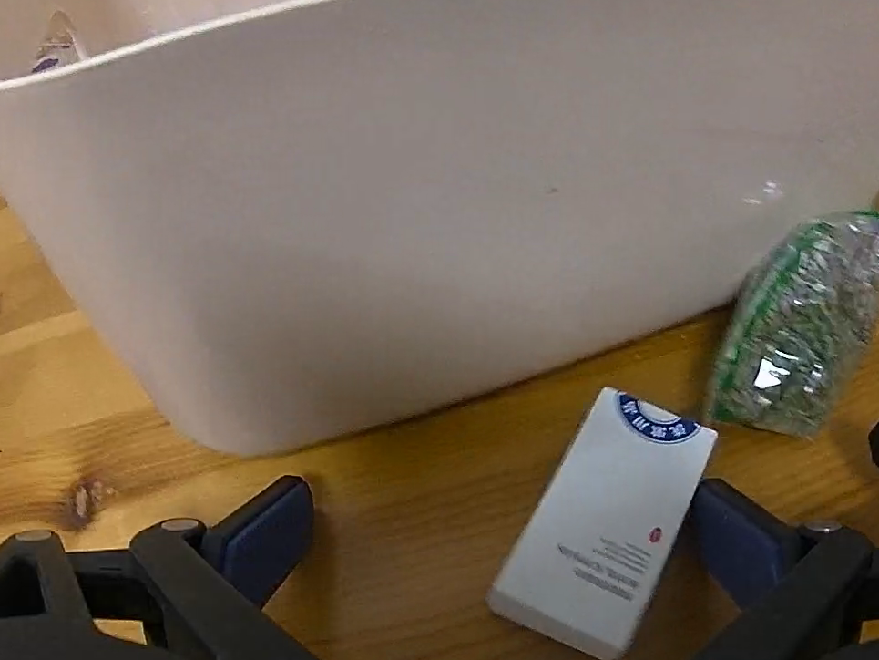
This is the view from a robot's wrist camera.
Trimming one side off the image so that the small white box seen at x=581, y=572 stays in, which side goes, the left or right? Left.
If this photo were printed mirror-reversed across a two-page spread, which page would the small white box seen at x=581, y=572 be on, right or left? Left.
